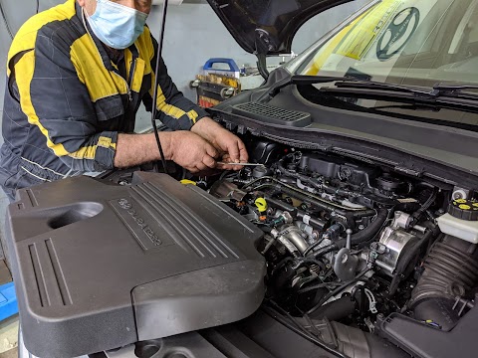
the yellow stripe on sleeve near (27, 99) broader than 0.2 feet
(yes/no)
no
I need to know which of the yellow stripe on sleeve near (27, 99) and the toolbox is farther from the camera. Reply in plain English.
Of the yellow stripe on sleeve near (27, 99) and the toolbox, the one farther from the camera is the toolbox.
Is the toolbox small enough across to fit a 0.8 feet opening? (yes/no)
no
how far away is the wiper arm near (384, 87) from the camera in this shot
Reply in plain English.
The camera's distance to the wiper arm near (384, 87) comes out to 5.6 feet.
